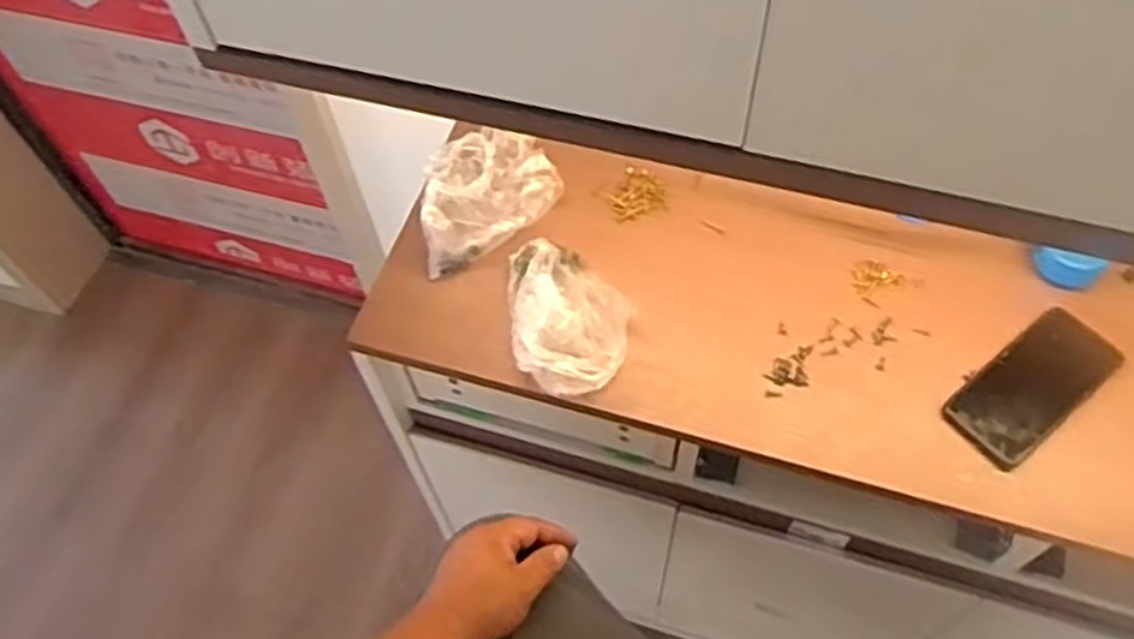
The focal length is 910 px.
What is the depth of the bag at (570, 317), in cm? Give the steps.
Edges: (555, 245), (555, 397)
True size across the view ≈ 14.9 cm
Size in the image = 397 - 245 = 152 px
Depth = focal length * true size / size in the image = 910 * 14.9 / 152 = 89.2 cm
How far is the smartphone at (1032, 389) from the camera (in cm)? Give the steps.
Edges: (972, 444), (1090, 328)
True size across the view ≈ 14.8 cm
Size in the image = sqrt((1090 - 972)^2 + (444 - 328)^2) = 165 px
Depth = focal length * true size / size in the image = 910 * 14.8 / 165 = 81.6 cm
